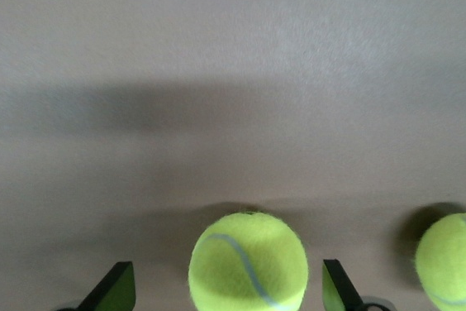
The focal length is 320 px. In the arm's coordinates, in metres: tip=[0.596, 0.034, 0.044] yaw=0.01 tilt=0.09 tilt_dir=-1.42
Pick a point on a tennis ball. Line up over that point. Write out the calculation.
Tennis ball: at (248, 284)
Where the gripper would land: (228, 267)
Error right in the picture ≈ 0.010 m
Error up in the picture ≈ 0.000 m
Picture right, in the arm's axes = (cos(yaw), sin(yaw)) = (cos(0.01), sin(0.01)) = (1.000, 0.010)
Picture up, in the arm's axes = (-sin(yaw), cos(yaw)) = (-0.010, 1.000)
Move = error right · picture right + error up · picture up = 0.010 · (1.000, 0.010) + 0.000 · (-0.010, 1.000) = (0.010, 0.000) m
New position = tip + move = (0.596, 0.034) + (0.010, 0.000) = (0.606, 0.034) m
Distance to move = √(0.010² + 0.000²) = 0.010 m
Lined up to begin with (within 0.02 m)? 0.010 < 0.02, so yes
